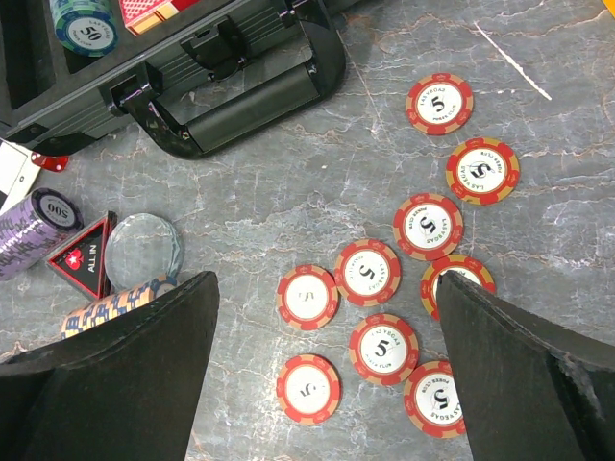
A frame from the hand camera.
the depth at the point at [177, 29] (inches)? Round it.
10 in.
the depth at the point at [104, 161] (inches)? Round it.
13 in.
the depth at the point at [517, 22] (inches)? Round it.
10 in.
